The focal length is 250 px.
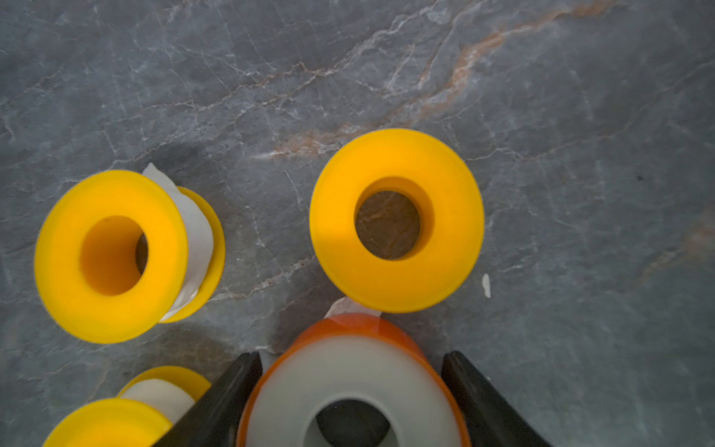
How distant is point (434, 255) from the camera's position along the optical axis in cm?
8.2

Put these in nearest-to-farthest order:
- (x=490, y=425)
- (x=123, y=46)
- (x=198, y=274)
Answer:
1. (x=490, y=425)
2. (x=198, y=274)
3. (x=123, y=46)

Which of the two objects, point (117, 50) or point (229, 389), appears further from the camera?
point (117, 50)

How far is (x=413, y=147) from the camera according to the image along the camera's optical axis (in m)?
0.086

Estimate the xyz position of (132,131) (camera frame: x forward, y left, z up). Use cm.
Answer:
(12.0, 10.5, 4.1)

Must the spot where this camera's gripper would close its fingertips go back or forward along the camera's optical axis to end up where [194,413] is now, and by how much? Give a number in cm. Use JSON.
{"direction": "back", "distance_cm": 3.1}

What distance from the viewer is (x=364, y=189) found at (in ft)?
0.283

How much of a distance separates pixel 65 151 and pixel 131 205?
0.072 metres

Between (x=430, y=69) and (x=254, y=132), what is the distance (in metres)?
0.084

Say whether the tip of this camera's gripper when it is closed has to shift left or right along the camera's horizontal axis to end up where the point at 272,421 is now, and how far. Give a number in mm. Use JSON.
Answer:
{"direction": "left", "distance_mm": 21}

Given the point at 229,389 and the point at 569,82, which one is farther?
the point at 569,82

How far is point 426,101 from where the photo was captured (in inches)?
4.37

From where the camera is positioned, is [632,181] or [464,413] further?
[632,181]

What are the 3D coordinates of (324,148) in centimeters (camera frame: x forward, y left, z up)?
(11.3, 1.2, 3.1)

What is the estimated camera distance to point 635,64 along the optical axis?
0.105m

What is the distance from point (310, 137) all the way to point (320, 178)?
0.035 m

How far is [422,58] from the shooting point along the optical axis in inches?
4.43

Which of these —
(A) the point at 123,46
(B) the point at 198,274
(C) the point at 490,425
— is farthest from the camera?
(A) the point at 123,46

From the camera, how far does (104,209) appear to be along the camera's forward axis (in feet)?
0.304

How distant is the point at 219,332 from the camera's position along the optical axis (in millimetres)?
110

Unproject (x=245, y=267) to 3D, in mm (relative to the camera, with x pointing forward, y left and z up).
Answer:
(111, 46, -19)

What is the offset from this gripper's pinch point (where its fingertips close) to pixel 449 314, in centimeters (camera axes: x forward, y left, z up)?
(0.8, -4.0, 1.5)

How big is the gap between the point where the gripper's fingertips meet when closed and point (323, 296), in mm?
27

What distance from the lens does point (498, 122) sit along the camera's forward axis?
108 millimetres

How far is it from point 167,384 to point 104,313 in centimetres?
3.3

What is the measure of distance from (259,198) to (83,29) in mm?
126

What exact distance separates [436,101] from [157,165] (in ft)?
0.433
